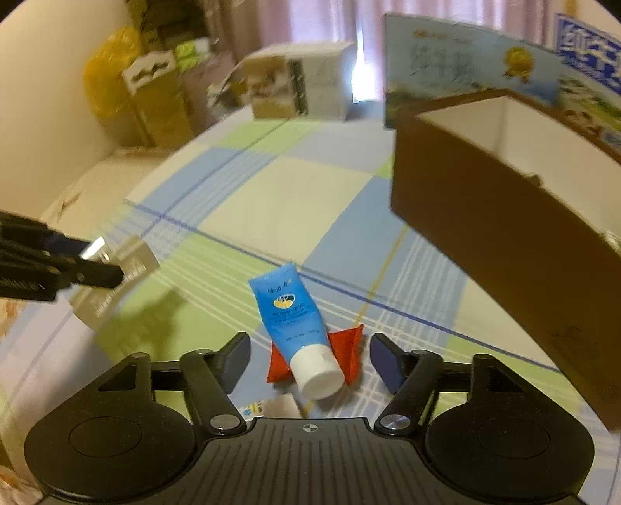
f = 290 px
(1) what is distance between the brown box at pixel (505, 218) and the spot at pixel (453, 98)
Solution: 16.0 cm.
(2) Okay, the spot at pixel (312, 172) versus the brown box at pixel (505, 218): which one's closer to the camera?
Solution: The brown box at pixel (505, 218).
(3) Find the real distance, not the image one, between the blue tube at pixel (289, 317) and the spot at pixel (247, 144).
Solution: 34.6 cm.
